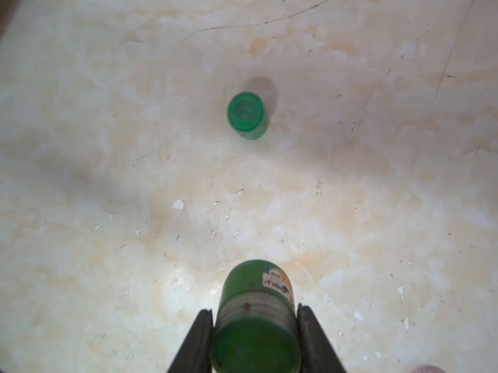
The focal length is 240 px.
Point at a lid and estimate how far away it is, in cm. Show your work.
Location: (243, 112)
Edge pixels: (227, 111), (264, 111)
Size in pixels = 264 − 227 = 37 px
Real size ≈ 3.1 cm
Depth = focal length × real size ÷ size in pixels = 240 × 3.1 ÷ 37 = 20.1 cm
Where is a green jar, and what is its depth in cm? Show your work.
Location: (255, 355)
Edge pixels: (213, 332), (296, 322)
Size in pixels = √((296 − 213)² + (332 − 322)²) = 84 px
Real size ≈ 2.9 cm
Depth = focal length × real size ÷ size in pixels = 240 × 2.9 ÷ 84 = 8.3 cm
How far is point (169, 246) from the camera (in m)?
0.248
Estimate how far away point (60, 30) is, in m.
0.269
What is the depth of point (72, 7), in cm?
26.6
